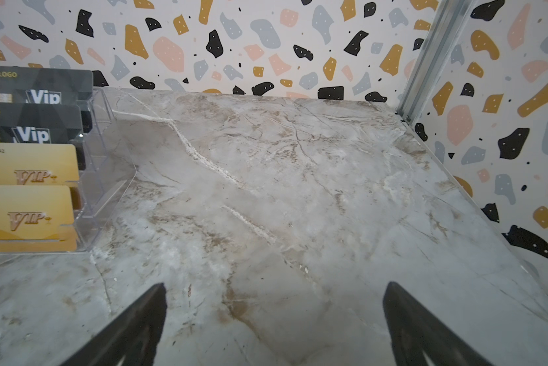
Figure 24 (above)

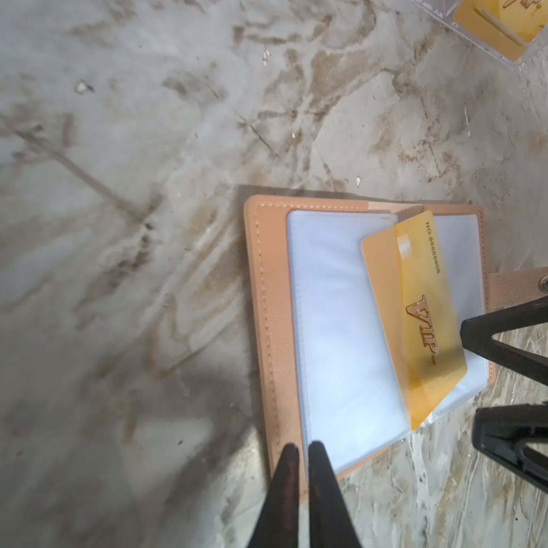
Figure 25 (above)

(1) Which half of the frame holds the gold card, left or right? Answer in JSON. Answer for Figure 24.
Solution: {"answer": "left"}
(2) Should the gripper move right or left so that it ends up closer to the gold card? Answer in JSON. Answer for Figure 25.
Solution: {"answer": "right"}
